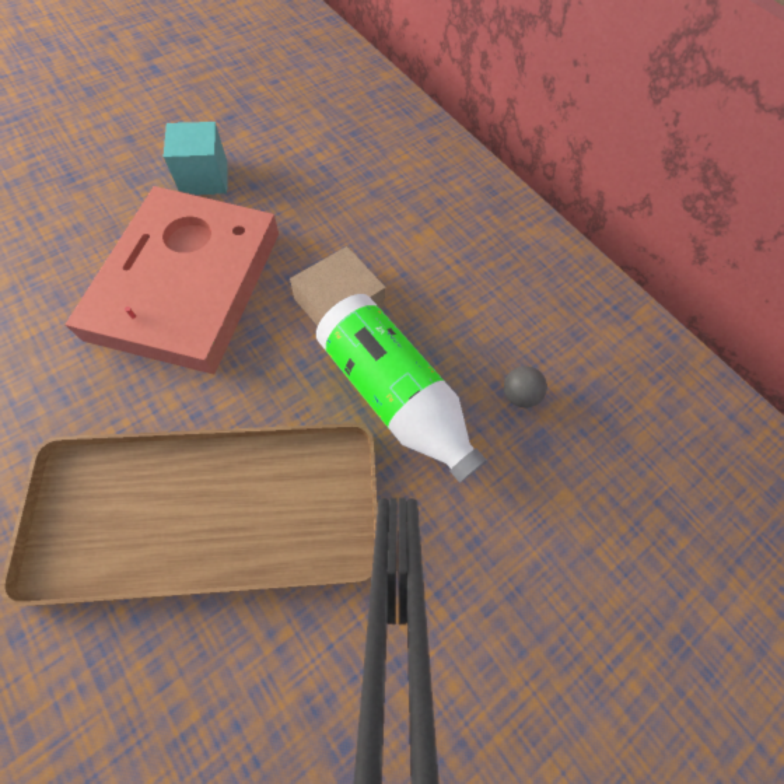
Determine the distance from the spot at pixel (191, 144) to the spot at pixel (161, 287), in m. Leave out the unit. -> 0.173
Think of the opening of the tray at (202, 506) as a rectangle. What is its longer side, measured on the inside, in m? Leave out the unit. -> 0.282
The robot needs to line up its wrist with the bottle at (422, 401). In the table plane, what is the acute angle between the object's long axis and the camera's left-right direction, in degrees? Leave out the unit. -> 52
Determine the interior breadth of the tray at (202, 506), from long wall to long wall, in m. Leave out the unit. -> 0.127
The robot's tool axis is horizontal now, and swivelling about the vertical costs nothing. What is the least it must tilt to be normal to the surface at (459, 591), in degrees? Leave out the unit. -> 90
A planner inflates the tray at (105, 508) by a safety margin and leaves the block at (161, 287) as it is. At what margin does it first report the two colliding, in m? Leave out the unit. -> 0.063
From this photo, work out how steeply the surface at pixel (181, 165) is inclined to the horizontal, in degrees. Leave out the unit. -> 90
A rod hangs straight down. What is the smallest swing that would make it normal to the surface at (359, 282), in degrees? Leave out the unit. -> 0
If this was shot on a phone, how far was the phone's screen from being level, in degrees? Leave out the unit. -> 24
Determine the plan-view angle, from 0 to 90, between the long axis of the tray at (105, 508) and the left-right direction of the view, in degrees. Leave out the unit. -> 4
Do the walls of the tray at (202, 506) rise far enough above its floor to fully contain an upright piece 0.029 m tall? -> no
